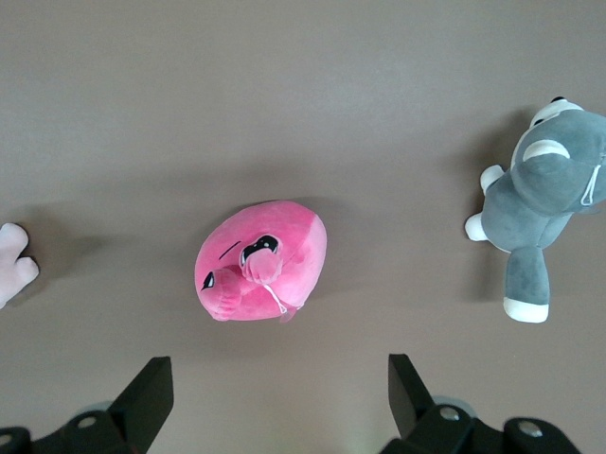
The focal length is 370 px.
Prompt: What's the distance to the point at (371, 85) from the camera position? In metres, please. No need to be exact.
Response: 0.50 m

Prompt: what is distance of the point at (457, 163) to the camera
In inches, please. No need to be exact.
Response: 21 in

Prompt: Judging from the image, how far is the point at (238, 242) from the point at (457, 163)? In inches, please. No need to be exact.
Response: 13 in

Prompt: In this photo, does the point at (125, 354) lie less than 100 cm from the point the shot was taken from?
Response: yes

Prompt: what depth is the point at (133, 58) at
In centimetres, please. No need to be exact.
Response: 50 cm

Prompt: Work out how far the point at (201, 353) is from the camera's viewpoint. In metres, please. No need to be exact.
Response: 0.61 m

